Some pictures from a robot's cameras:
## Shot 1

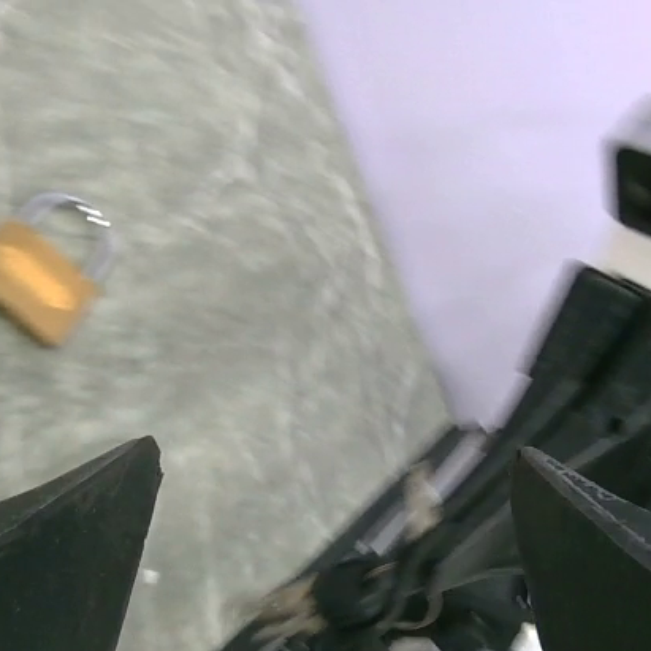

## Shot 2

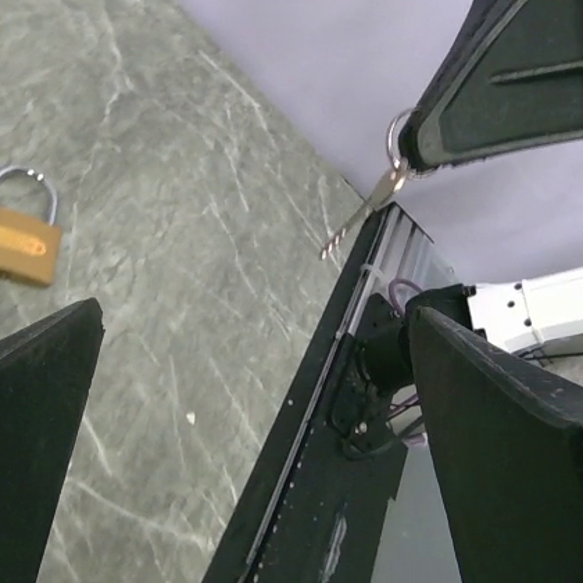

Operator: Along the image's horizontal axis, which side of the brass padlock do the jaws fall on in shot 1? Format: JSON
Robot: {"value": "right"}
